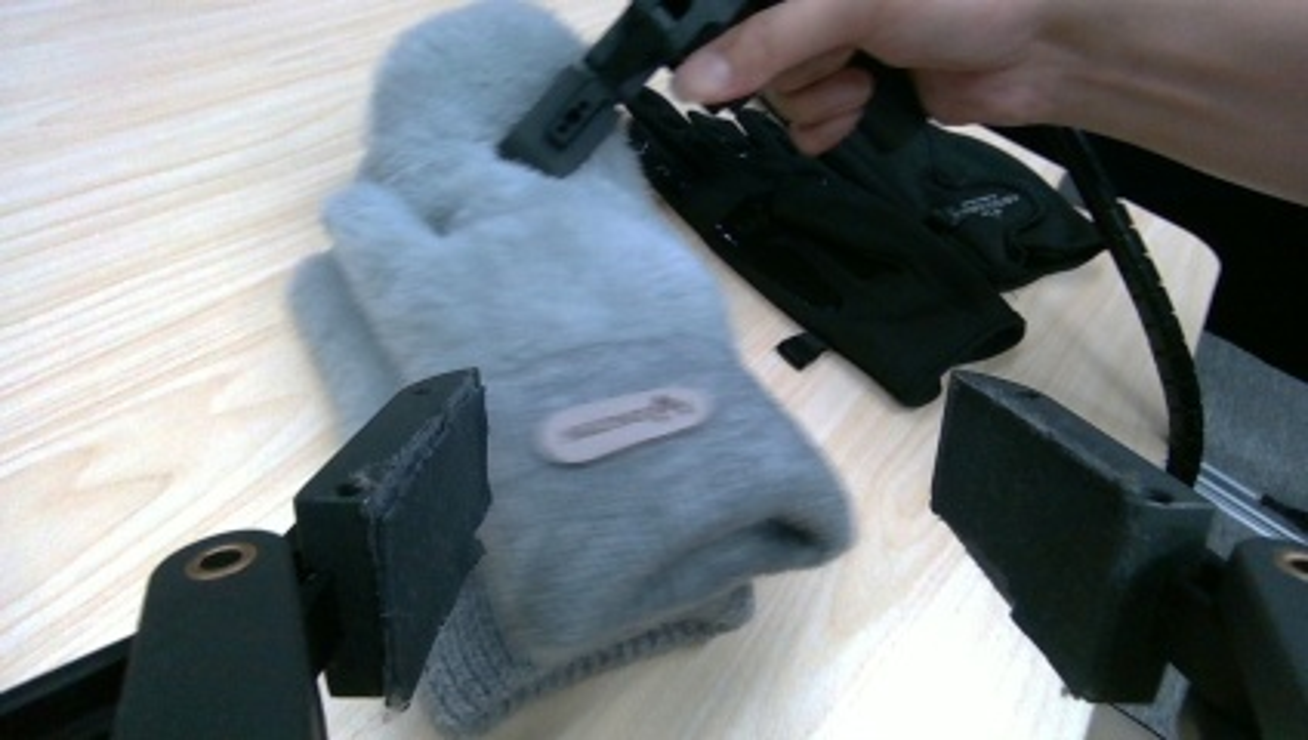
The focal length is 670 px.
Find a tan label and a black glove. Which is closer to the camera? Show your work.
Tan label: at (593, 430), depth: about 15.6 cm
Black glove: at (960, 186), depth: about 33.9 cm
Depths: 15.6 < 33.9
Answer: tan label
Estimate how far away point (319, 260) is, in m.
0.24
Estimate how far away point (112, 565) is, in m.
0.17
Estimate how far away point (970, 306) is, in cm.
27.1
